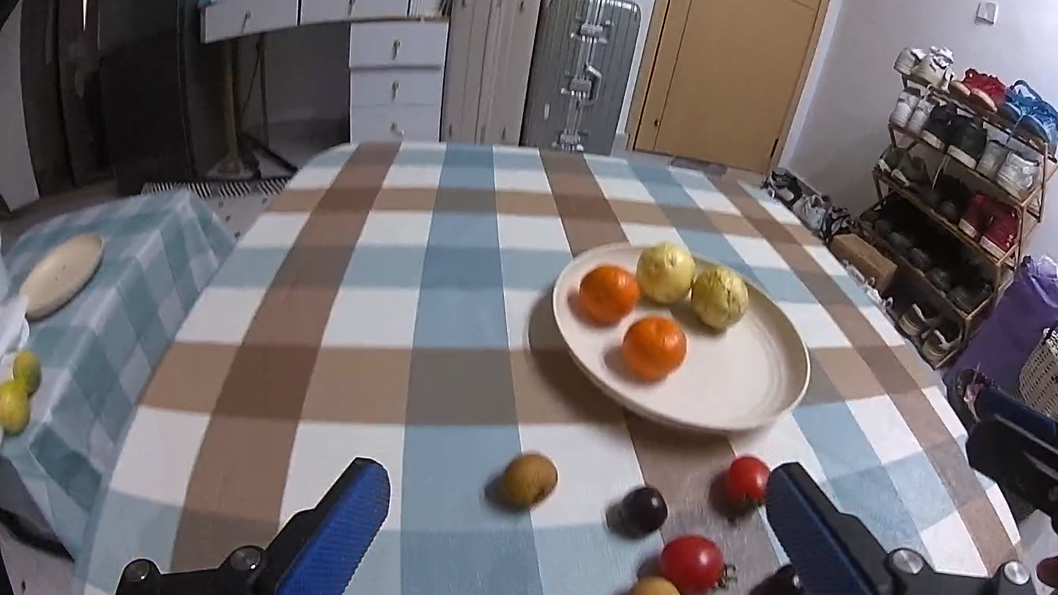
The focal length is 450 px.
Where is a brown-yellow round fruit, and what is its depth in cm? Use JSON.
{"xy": [528, 480], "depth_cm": 20.6}
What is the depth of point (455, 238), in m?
0.399
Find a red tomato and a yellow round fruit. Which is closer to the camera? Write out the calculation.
Red tomato: at (691, 563), depth ~ 18.2 cm
Yellow round fruit: at (667, 264), depth ~ 33.6 cm
Compare the depths: 18.2 < 33.6
Answer: red tomato
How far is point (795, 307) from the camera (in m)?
0.420
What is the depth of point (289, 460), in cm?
20.5
